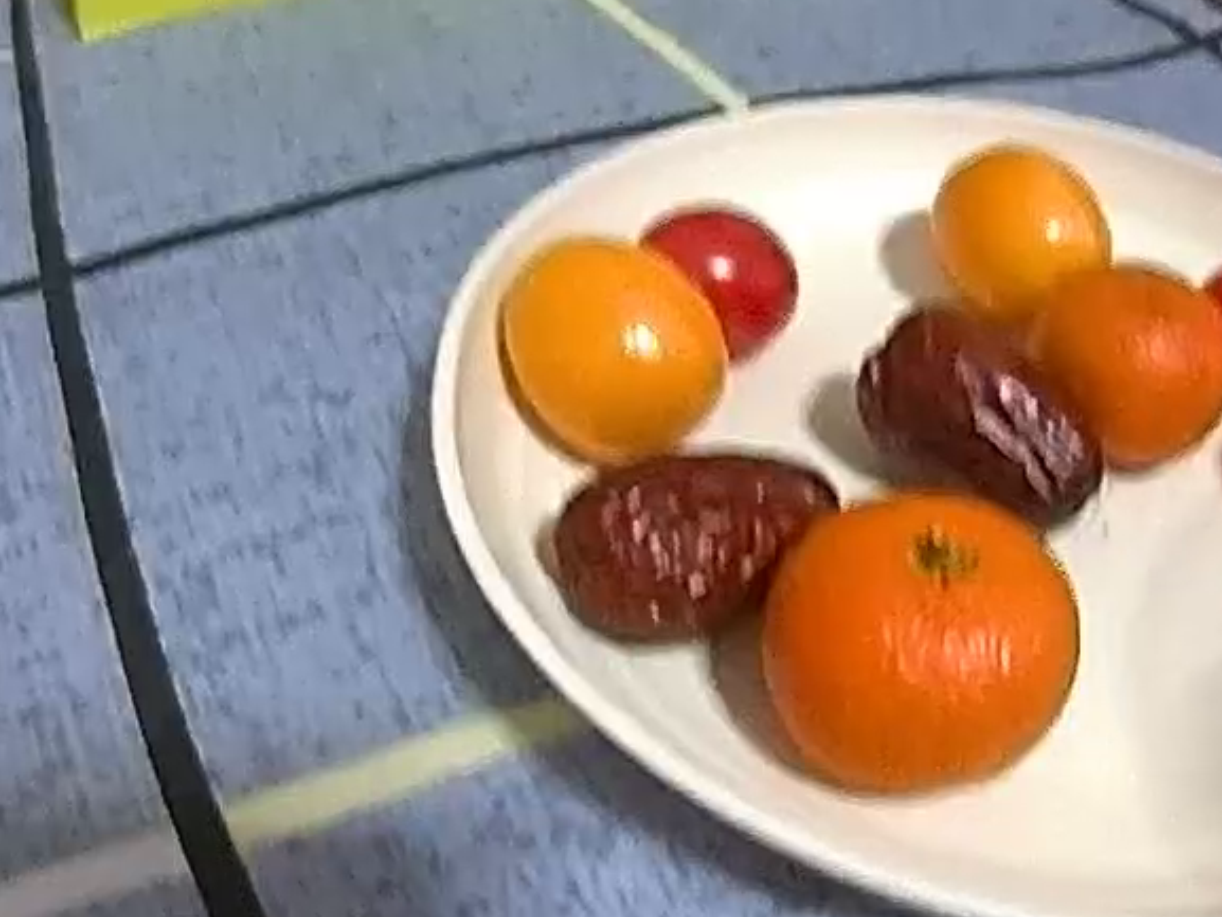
Input: For a viewer looking at a mirror reflection of this photo, which item sits on the right-hand side, the date or the biggest orange near x=915, y=642?
Output: The date
Input: Suppose the date is moved to where the biggest orange near x=915, y=642 now sits. Which way does it go in the image, right or left?
Output: Right
